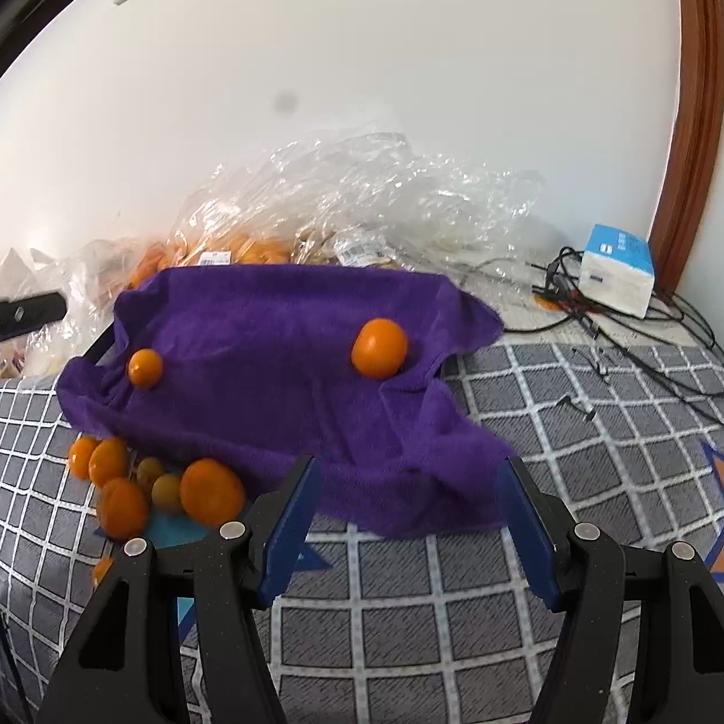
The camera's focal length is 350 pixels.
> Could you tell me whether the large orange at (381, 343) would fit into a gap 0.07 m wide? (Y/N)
Y
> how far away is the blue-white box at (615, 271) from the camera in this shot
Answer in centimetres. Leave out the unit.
32.8
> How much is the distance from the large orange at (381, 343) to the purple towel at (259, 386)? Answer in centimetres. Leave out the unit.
10.0
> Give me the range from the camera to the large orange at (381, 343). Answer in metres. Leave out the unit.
0.241
